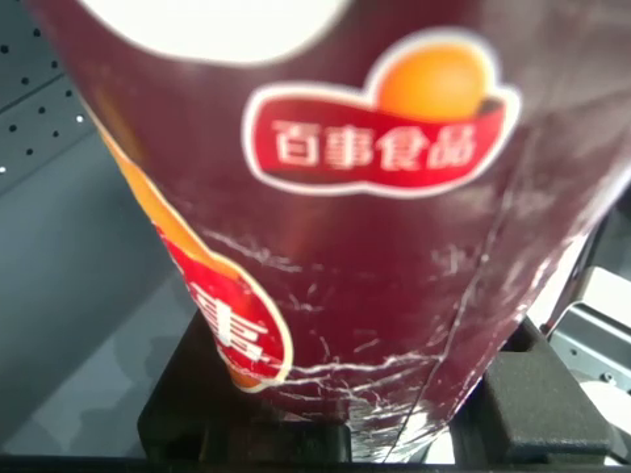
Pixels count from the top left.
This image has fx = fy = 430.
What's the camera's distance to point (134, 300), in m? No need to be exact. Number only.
0.29

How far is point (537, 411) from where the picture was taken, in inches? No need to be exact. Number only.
3

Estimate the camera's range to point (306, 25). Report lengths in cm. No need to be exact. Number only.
3

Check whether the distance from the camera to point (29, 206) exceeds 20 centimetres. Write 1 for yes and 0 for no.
1

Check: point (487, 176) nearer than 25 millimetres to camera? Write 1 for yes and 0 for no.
0

